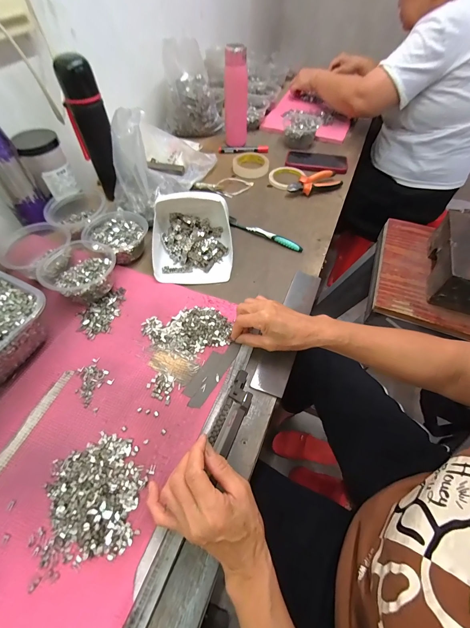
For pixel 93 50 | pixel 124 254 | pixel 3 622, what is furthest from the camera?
pixel 93 50

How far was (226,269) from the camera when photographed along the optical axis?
20.74 inches

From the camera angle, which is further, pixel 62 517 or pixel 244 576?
pixel 62 517

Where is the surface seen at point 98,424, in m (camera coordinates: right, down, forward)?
(-0.181, 0.146, 0.366)

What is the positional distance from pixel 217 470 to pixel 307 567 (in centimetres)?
29.1

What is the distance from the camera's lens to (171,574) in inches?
11.46

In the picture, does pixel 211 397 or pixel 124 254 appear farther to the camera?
pixel 124 254

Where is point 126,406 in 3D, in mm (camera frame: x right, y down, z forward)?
(-150, 127, 380)

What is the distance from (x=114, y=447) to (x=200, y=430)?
10.9 cm

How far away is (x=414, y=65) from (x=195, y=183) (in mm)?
679

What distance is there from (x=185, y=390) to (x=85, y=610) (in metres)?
0.229

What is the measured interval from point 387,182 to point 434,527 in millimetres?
1043

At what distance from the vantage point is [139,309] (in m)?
0.471

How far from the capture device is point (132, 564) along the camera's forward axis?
28.8cm

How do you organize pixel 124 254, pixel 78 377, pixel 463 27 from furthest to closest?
pixel 463 27 → pixel 124 254 → pixel 78 377

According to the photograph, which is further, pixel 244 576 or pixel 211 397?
pixel 211 397

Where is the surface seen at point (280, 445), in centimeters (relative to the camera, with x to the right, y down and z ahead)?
(16.0, 46.4, 97.2)

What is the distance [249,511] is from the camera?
0.281 m

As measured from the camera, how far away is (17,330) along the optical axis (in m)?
0.366

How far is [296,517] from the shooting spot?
477mm

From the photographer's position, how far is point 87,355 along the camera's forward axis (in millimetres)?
423

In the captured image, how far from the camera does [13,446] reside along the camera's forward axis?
0.351 meters

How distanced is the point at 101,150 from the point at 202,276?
0.368 metres
